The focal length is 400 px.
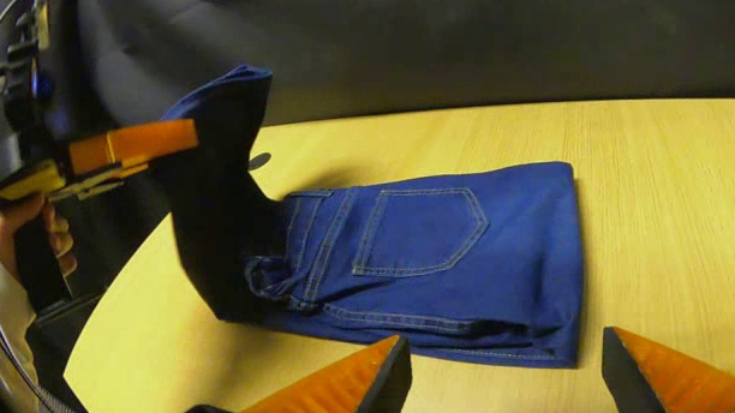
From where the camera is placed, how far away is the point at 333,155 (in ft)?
2.161

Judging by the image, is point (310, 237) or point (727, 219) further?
point (310, 237)

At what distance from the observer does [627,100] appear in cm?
48.2

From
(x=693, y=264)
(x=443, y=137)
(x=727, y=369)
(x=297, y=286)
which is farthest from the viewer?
(x=443, y=137)

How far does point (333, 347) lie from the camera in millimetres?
337

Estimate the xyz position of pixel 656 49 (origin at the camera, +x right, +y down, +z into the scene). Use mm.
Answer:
(384, -261, 404)

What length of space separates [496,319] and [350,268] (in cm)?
16.1

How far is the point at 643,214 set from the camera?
12.52 inches

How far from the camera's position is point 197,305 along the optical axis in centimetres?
46.2

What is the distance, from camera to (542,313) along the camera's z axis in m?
0.269

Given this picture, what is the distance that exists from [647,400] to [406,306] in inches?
10.14

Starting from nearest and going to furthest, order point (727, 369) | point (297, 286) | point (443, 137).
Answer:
point (727, 369), point (297, 286), point (443, 137)

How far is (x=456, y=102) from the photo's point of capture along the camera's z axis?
2.007 feet

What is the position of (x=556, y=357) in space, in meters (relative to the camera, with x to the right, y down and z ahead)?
(0.129, 0.126, 0.243)

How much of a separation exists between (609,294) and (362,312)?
21.5cm

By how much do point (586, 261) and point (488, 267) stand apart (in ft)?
0.294

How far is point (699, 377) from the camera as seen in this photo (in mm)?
77

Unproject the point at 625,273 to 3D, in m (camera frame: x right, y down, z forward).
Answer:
(0.214, 0.066, 0.279)

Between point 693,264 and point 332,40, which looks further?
point 332,40

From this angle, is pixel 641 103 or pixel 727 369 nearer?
pixel 727 369

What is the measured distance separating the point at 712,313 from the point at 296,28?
70.7 centimetres

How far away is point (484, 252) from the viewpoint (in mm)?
352

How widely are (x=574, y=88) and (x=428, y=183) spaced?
0.973 feet
